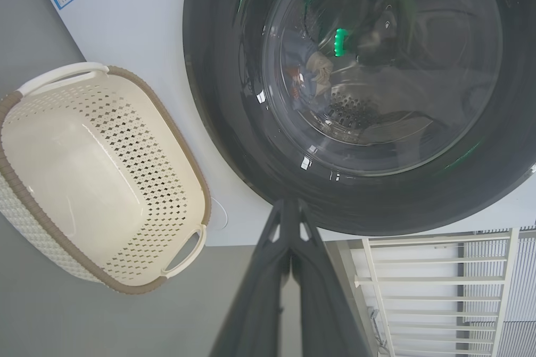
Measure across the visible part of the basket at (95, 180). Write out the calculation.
True size ≈ 28.6 cm
Endpoints: (28, 81), (163, 281)
Apparent size = √((163 - 28)² + (281 - 81)²) = 241 px
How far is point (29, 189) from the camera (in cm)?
34.0
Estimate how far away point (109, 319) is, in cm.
38.8
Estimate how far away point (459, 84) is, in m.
0.30
